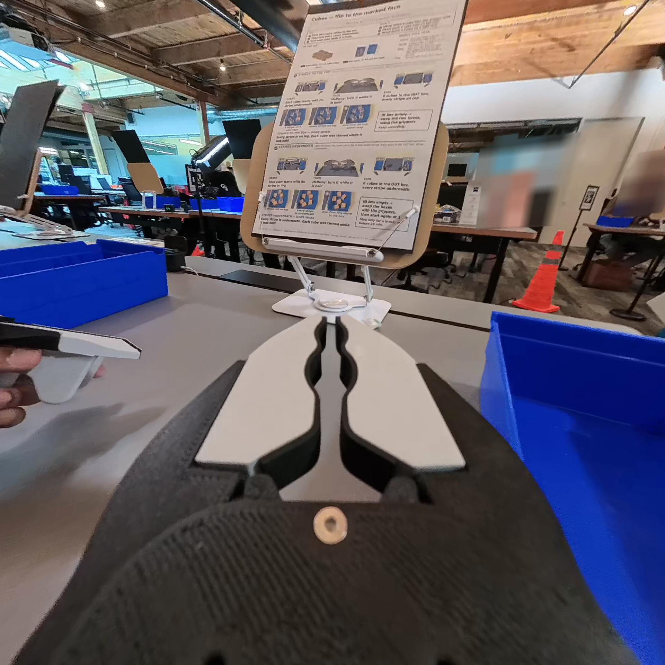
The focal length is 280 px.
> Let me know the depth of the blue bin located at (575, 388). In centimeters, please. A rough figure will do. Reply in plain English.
The range from the camera to the blue bin located at (575, 388) is 32 cm.
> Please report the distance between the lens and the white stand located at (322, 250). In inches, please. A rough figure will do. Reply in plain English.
The range from the camera to the white stand located at (322, 250) is 18 in.
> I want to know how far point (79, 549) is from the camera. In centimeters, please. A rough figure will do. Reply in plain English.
The camera sees point (79, 549) at a depth of 19 cm.
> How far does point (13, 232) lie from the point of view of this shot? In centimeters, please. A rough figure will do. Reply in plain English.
Relative to the camera, point (13, 232) sits at a depth of 110 cm.
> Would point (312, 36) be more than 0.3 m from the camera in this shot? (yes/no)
yes
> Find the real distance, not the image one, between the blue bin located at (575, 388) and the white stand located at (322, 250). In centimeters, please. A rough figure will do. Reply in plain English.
The blue bin located at (575, 388) and the white stand located at (322, 250) sit about 38 cm from each other.
